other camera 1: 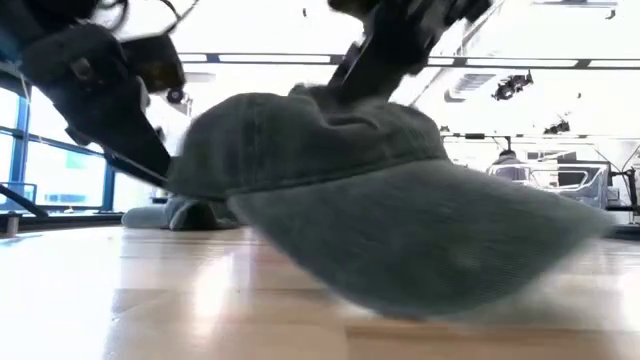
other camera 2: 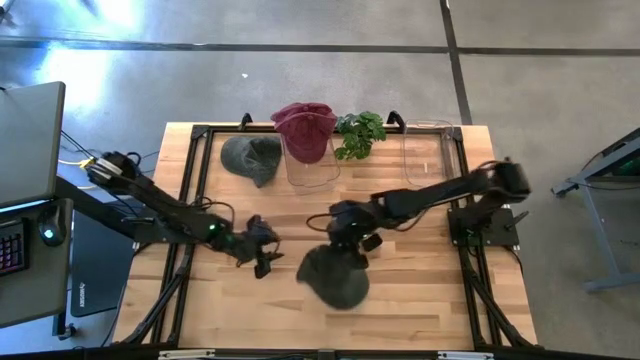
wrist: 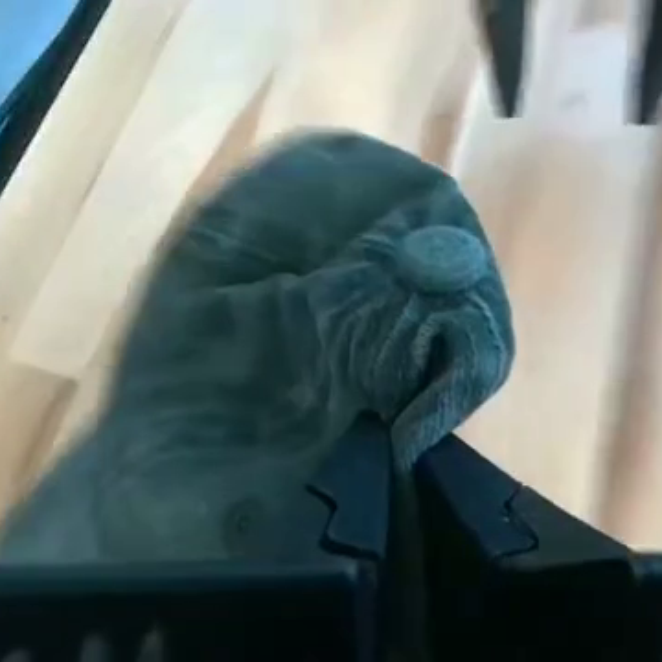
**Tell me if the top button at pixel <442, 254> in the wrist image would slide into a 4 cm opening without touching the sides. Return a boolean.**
true

